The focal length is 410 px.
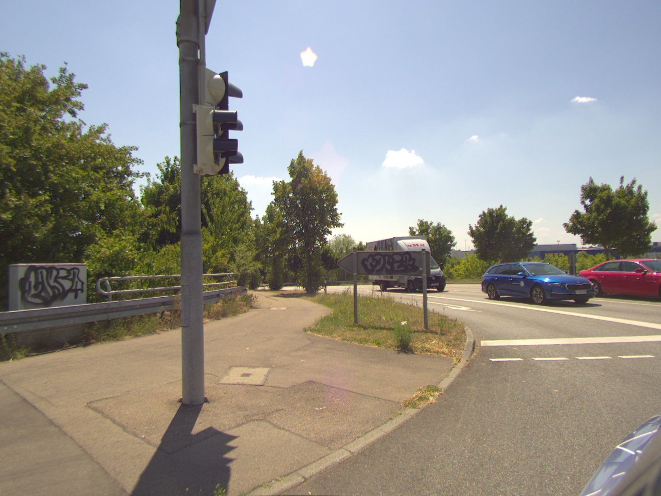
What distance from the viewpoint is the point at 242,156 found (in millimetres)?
4646

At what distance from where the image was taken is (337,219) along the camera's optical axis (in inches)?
1009

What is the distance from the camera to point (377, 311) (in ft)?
31.5

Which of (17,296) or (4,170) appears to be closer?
(17,296)

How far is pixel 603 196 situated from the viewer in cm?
3463

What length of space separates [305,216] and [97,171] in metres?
15.5

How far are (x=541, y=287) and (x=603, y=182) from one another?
27702 mm

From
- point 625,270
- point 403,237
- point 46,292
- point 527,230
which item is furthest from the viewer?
point 527,230

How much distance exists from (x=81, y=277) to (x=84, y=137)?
3.96 metres

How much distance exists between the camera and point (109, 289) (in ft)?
26.8

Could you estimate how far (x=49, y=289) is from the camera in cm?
657

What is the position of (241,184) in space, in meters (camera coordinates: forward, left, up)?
(24.01, 5.35, 3.65)

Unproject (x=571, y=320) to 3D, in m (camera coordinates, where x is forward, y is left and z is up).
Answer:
(10.10, -5.62, -1.64)

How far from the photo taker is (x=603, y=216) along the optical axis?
3420cm

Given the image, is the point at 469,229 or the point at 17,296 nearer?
the point at 17,296

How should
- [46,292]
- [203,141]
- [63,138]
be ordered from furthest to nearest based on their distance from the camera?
[63,138] → [46,292] → [203,141]

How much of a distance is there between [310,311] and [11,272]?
23.0 ft

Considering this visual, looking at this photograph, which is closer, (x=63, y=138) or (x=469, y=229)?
(x=63, y=138)

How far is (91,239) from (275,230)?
15.9m

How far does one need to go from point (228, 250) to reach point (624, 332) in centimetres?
1204

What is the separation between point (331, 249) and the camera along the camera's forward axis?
75.3m

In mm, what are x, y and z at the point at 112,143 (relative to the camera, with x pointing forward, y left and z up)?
(10279, 5695, 2616)

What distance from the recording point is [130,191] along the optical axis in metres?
21.4
